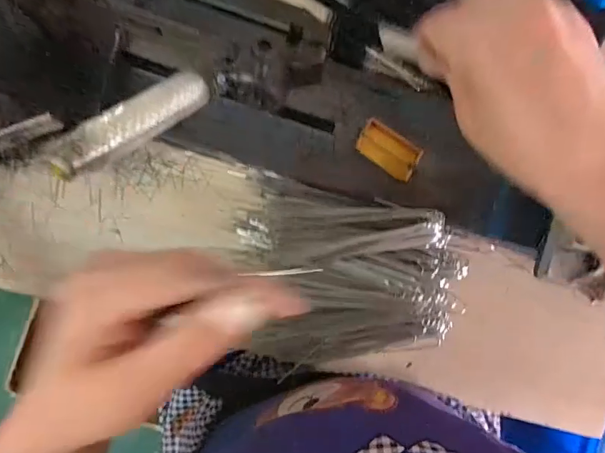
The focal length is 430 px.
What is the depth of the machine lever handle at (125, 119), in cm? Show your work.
Edges: (50, 168), (207, 83)
True size ≈ 8.4 cm
Apparent size = √((207 − 50)² + (168 − 83)²) = 179 px
Depth = focal length × true size / apparent size = 430 × 8.4 / 179 = 20.2 cm
